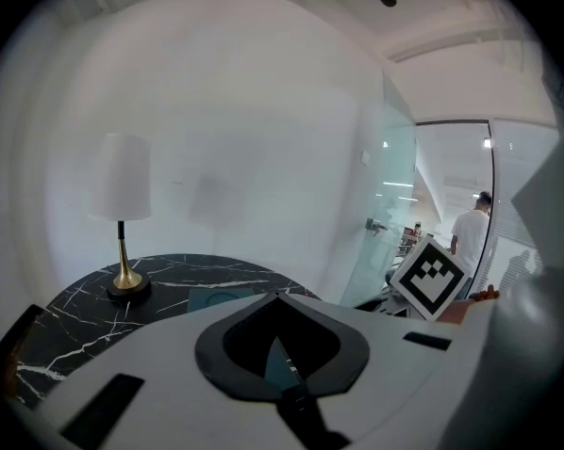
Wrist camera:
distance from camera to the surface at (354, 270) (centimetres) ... 95
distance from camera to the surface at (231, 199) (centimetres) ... 57
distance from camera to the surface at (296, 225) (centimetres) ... 75
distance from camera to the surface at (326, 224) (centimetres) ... 85
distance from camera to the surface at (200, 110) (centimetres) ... 43
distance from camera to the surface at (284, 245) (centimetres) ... 75
